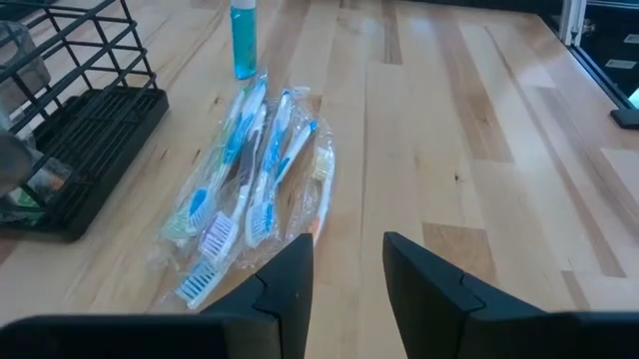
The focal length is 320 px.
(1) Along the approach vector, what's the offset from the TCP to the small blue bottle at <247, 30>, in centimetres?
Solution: 24.3
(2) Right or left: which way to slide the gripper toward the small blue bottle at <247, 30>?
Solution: left
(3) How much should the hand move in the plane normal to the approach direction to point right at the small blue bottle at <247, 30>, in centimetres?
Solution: left: 8.2, up: 8.7
